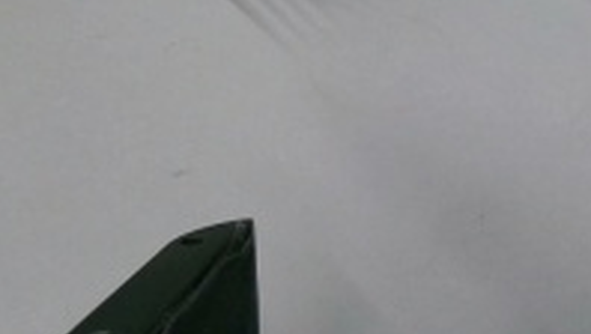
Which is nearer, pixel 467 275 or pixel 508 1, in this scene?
pixel 467 275

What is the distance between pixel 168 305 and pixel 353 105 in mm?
104

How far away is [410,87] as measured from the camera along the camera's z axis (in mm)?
168

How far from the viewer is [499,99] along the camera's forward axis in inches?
6.30

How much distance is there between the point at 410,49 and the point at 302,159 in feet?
0.151

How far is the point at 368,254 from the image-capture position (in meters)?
0.139

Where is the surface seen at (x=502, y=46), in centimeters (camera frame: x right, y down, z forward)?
(5.7, -3.3, 17.2)

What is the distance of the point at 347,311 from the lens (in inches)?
5.18

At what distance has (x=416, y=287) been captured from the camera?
0.132 meters

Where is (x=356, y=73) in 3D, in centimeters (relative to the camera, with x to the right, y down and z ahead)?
(1.7, -2.5, 17.5)

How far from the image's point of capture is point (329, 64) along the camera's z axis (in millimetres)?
179

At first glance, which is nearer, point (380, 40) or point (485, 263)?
point (485, 263)

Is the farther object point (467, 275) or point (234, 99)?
point (234, 99)

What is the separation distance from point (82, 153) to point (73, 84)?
2.6cm

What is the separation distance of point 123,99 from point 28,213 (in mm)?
38

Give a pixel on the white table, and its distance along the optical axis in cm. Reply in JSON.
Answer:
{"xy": [470, 150], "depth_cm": 15.2}

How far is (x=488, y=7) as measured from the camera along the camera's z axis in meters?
0.183

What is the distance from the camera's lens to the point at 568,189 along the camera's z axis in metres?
0.140
